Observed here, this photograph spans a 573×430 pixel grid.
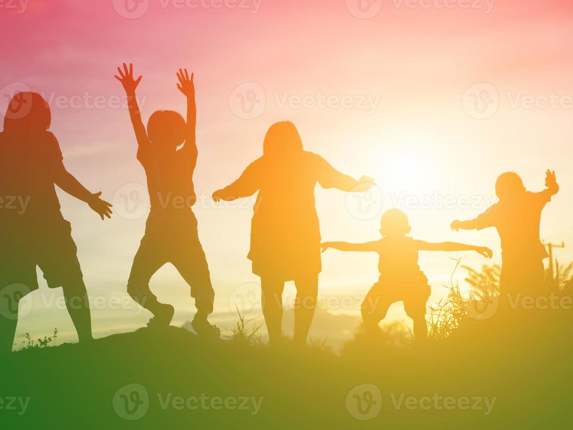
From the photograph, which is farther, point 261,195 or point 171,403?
point 261,195

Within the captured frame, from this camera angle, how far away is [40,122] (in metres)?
8.05

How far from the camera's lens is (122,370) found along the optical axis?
24.6ft

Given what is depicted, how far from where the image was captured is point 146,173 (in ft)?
25.9

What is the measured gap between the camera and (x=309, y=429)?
21.7 ft

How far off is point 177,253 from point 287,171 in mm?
1727

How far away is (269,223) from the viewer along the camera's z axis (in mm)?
8084

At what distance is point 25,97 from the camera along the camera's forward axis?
798cm

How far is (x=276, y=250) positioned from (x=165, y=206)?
148 cm

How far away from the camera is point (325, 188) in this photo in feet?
27.6

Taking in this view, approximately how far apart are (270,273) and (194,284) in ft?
3.15

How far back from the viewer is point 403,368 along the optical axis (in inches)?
325

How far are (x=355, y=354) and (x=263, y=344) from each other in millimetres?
1341

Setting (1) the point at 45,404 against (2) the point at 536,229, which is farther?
(2) the point at 536,229

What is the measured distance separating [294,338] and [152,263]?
204cm

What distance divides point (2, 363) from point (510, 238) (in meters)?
7.00

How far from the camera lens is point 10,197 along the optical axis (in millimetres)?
7875

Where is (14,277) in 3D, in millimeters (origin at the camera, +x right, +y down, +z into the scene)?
(-3335, 765, 7786)

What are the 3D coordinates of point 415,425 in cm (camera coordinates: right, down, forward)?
(138, 226, 687)

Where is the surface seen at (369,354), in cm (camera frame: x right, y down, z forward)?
(112, 188, 867)

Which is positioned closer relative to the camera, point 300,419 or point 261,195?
point 300,419
